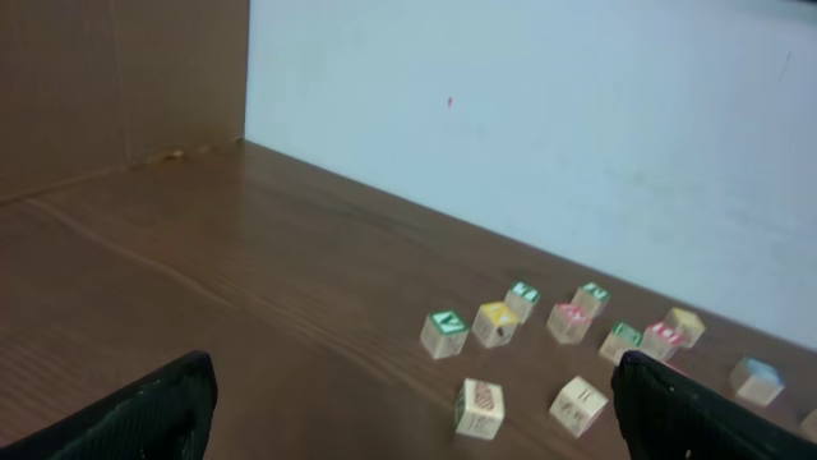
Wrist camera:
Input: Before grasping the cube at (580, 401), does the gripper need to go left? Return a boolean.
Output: False
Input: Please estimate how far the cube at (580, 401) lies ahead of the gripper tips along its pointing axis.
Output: 0.169 m
